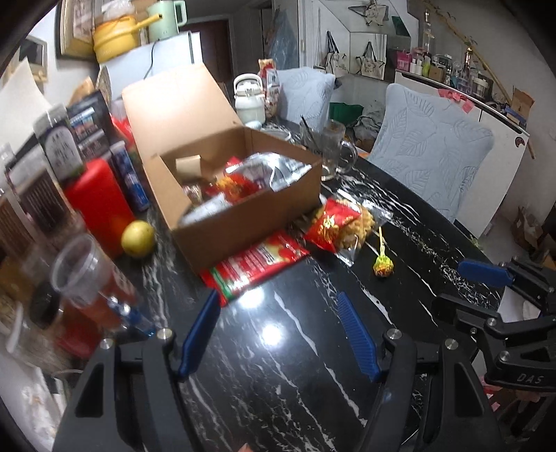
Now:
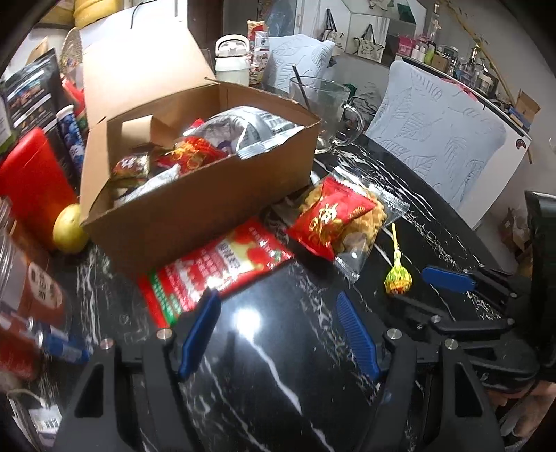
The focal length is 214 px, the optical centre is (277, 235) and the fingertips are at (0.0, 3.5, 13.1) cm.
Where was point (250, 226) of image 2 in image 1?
[278, 234]
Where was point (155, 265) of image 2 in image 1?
[214, 261]
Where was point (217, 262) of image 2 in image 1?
[258, 258]
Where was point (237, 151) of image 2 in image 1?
[270, 186]
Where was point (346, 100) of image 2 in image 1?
[343, 136]
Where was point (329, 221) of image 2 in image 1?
[330, 227]
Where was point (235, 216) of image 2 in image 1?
[267, 228]
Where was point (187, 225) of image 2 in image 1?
[238, 233]
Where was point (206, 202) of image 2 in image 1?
[251, 218]
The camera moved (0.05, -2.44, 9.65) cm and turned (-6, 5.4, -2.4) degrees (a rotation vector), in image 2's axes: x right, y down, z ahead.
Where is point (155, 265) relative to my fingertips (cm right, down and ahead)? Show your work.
Match in image 1: (214, 261)
Lens distortion: too large to triangulate
Depth ≈ 16.8 cm
Right of the camera ≈ -10.9 cm
Down from the camera ≈ 2.7 cm
Offset = (right, down, depth) - fingertips = (-10.9, 2.7, 16.8) - (0.0, 3.5, 13.1) = (-10.9, -0.8, 3.7) cm
Would closing now pinch that exact spot? no
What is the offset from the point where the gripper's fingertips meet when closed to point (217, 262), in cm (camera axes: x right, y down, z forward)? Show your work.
Match in image 1: (258, 258)
Lens distortion: small
Corrected for the turn = (258, 258) rotated by (6, -5.4, 2.4) degrees = (237, 234)
Shift in y = 234 - 262 = -28 px
Pixels from centre = 234 - 235 = -1 px
Depth = (focal length × move down - pixels from centre × move ahead) / shift = (214 × (-2.44) - (-1) × 9.65) / (-28) = (-522.16 - (-9.65)) / (-28) = -512.51 / (-28) = 18.3 cm
Right of the camera ≈ -5.3 cm
Down from the camera ≈ 2.4 cm
Offset = (right, down, depth) - fingertips = (-5.3, 2.4, 18.3) - (0.0, 3.5, 13.1) = (-5.3, -1.1, 5.2) cm
Would closing now pinch that exact spot? no
